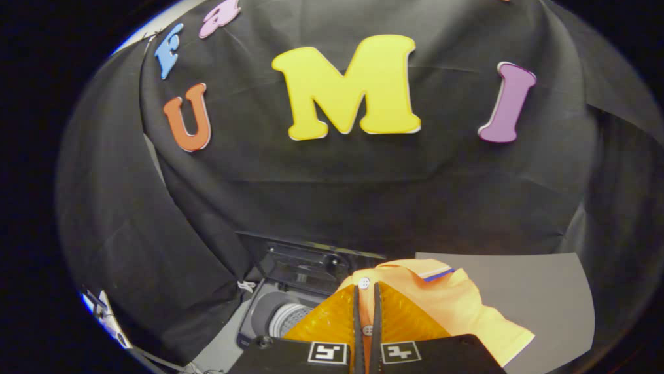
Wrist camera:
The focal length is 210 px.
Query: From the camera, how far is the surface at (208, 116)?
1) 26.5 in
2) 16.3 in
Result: 1) 26.5 in
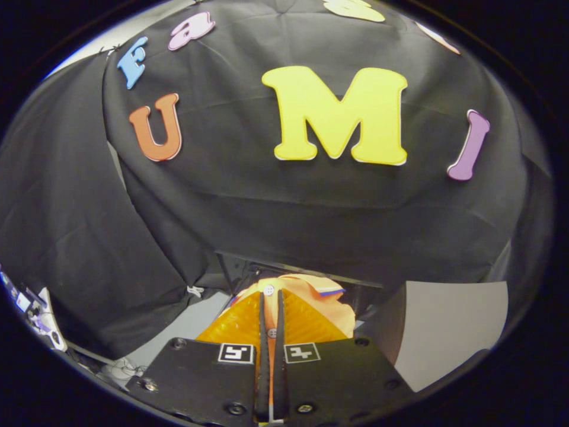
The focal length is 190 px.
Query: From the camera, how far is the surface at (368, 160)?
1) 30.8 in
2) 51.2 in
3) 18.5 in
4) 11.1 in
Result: 3) 18.5 in
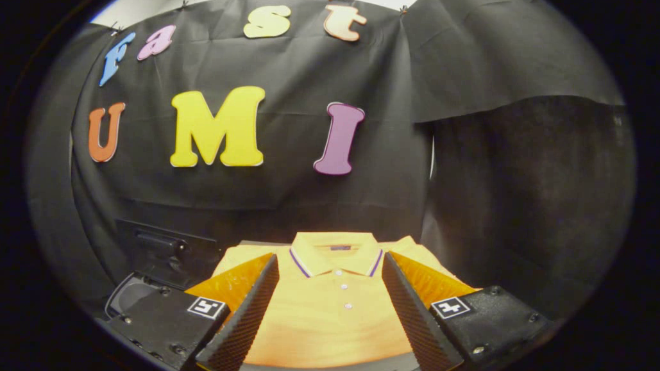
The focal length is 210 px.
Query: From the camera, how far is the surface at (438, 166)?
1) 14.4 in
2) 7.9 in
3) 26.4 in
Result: 3) 26.4 in
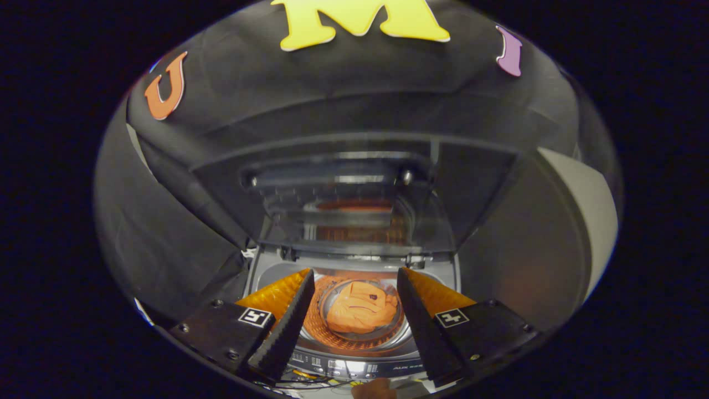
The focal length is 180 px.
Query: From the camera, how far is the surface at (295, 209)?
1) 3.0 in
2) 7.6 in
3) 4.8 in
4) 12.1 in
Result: 2) 7.6 in
